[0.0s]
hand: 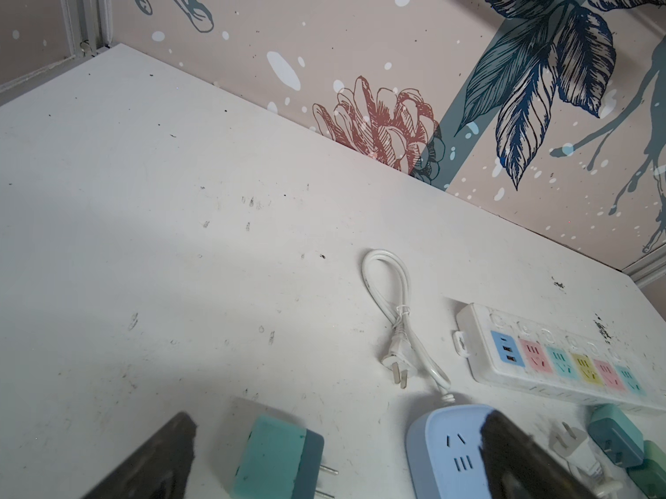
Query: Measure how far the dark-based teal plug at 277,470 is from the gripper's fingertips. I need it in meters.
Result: 0.103 metres
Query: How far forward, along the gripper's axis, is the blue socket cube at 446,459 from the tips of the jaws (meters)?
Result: 0.065 metres
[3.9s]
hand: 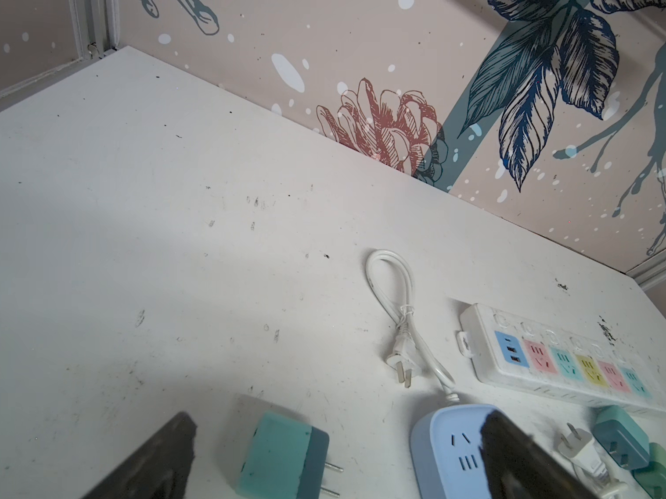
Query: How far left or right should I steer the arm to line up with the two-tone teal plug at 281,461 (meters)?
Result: 0.030 metres to the left
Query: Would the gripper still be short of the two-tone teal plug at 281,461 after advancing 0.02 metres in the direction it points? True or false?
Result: true
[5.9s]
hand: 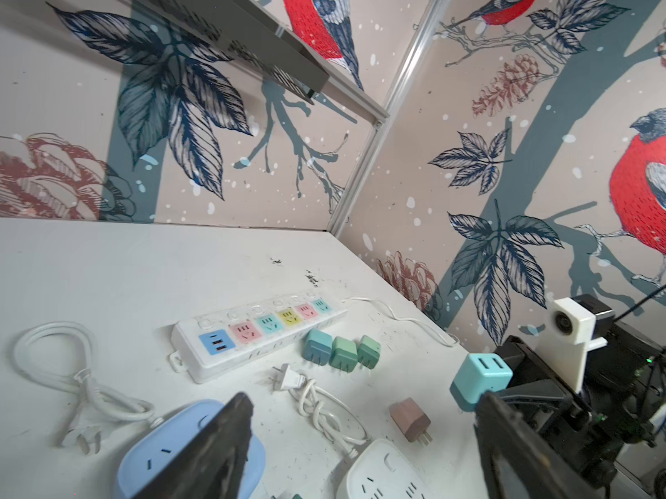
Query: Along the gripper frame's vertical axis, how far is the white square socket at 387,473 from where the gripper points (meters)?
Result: 0.276 metres down
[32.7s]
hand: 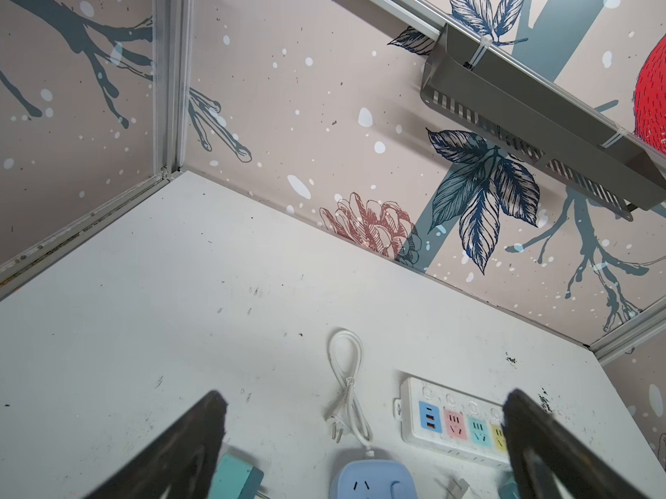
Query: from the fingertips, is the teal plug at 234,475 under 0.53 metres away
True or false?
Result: true
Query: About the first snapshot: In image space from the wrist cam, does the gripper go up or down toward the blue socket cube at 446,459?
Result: down
